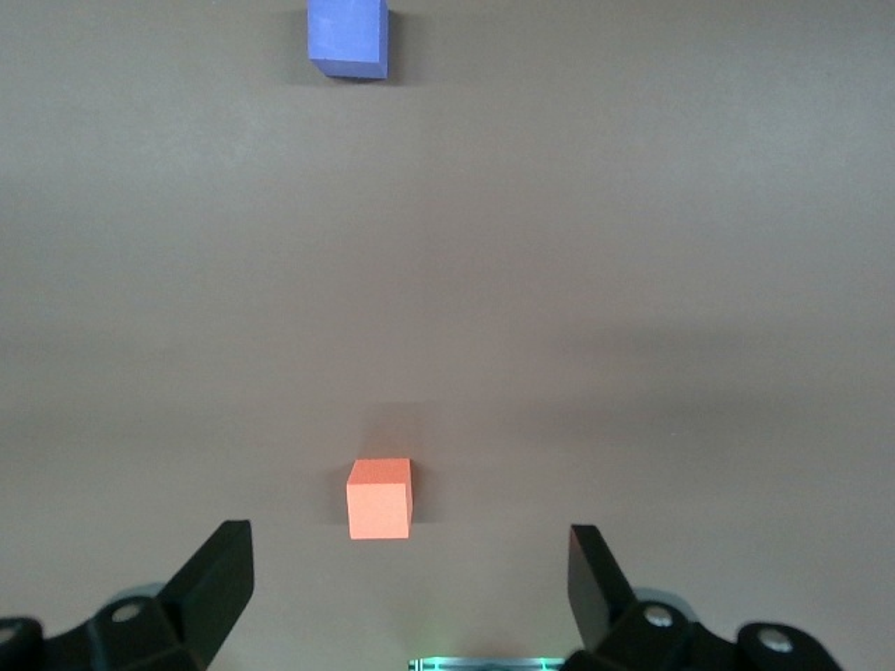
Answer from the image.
**Question:** Is the orange block @ (379,498)'s width bigger than 3 centimeters?
[1] No
[2] Yes
**Answer:** 2

**Question:** Measure the orange block @ (379,498) to the purple block @ (347,37), straight line.
[1] 91.9 centimeters
[2] 42.5 centimeters
**Answer:** 2

